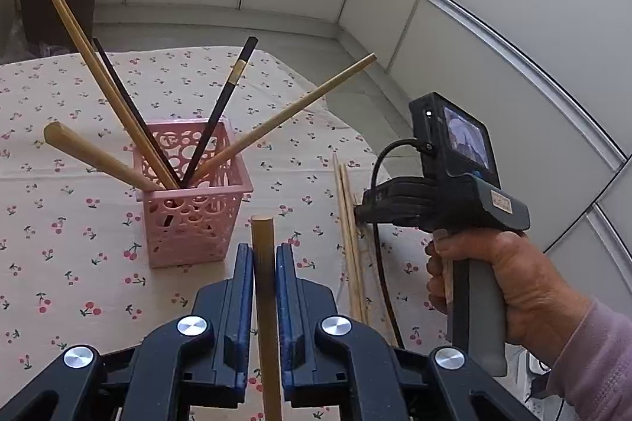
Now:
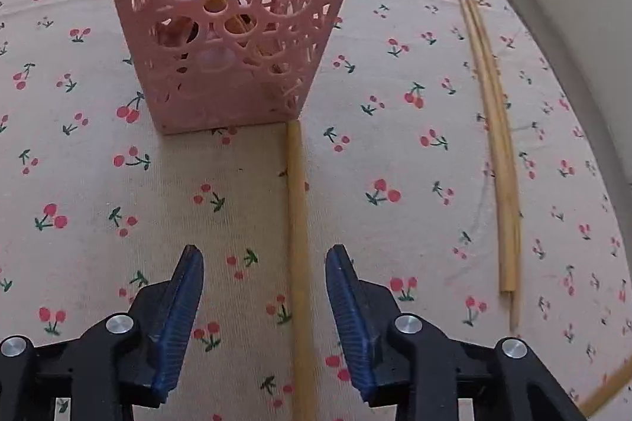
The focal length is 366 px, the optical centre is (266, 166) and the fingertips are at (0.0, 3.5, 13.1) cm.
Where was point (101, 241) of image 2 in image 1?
[122, 322]
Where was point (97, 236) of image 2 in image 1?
[119, 319]
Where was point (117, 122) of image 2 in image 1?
[124, 259]
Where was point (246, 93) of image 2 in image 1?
[197, 247]
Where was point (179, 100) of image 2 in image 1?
[163, 251]
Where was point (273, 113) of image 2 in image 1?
[211, 256]
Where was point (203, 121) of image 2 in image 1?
[174, 261]
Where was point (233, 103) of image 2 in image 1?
[190, 252]
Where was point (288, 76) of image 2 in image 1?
[218, 238]
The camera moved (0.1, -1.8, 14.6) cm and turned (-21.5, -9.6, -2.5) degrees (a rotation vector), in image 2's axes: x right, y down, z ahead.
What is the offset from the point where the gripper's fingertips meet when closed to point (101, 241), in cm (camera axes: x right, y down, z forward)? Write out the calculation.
In image 1: (122, 322)
Lens distortion: too large to triangulate
Depth by eye ≈ 14.0 cm
Right of the camera ≈ -6.9 cm
Down from the camera ≈ 3.1 cm
From the fingertips = (right, down, depth) - fingertips = (-6.9, 3.1, 14.0) - (0.0, 3.5, 13.1) = (-6.9, -0.4, 0.9) cm
Is that point where the fingertips would close? no
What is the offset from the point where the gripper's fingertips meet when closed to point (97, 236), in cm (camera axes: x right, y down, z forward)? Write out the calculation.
In image 1: (119, 319)
Lens distortion: too large to triangulate
Depth by eye ≈ 14.1 cm
Right of the camera ≈ -7.2 cm
Down from the camera ≈ 3.0 cm
From the fingertips = (right, down, depth) - fingertips = (-7.2, 3.0, 14.1) - (0.0, 3.5, 13.1) = (-7.2, -0.5, 1.0) cm
Is that point where the fingertips would close? no
